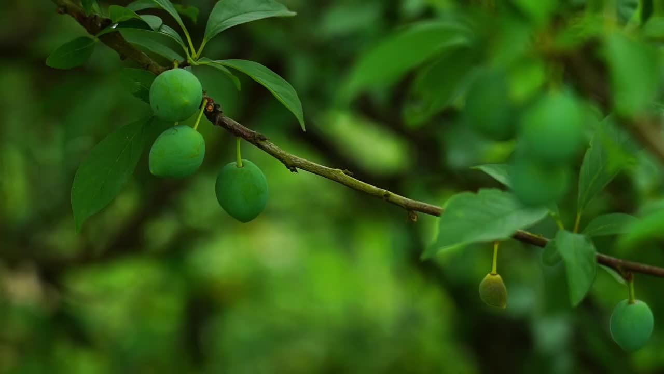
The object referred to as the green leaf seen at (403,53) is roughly 0.06 metres long.
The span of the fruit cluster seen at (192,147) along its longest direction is 0.09 metres.
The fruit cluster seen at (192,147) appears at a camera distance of 0.65 metres.
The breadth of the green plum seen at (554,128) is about 0.03 metres.
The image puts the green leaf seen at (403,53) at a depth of 0.55 metres.
